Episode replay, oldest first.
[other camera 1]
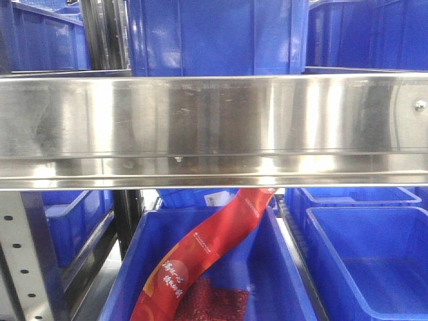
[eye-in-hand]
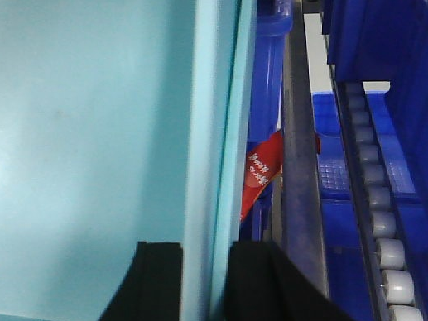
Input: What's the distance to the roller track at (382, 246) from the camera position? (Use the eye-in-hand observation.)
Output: about 16.8 inches
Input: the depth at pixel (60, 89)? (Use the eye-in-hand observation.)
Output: about 8.8 inches
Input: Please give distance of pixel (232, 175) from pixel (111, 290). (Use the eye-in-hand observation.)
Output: about 4.8 inches
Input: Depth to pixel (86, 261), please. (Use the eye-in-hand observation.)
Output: about 8.4 inches
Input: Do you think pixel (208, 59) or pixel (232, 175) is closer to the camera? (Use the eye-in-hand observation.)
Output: pixel (208, 59)
